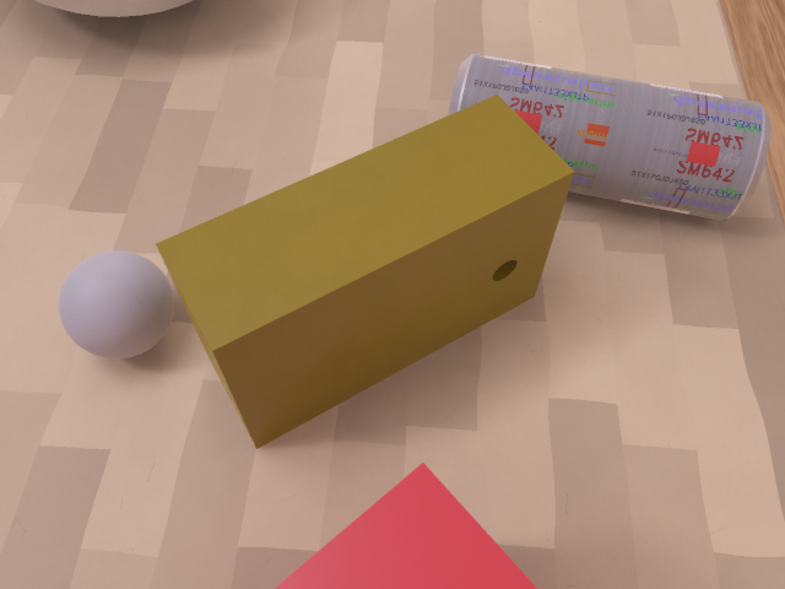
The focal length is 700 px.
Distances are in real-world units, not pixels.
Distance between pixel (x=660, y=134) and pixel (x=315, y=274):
16.7 centimeters
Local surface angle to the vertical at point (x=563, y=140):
34 deg
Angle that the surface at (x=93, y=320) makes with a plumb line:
41 deg
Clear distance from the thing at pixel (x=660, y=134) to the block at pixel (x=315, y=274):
1.8 centimeters
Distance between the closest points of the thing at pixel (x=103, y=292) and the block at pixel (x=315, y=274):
1.5 centimeters
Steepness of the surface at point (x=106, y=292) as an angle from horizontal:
22 deg
